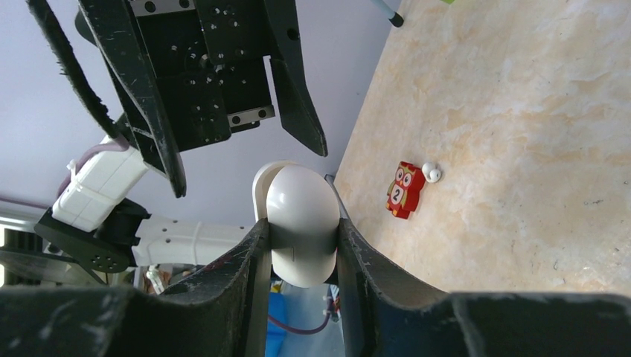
how far ahead of the gripper tips is the owl block along its axis Answer: 18.5 cm
State the lateral offset of the owl block with respect to the gripper tips. Answer: 12.3 cm to the right
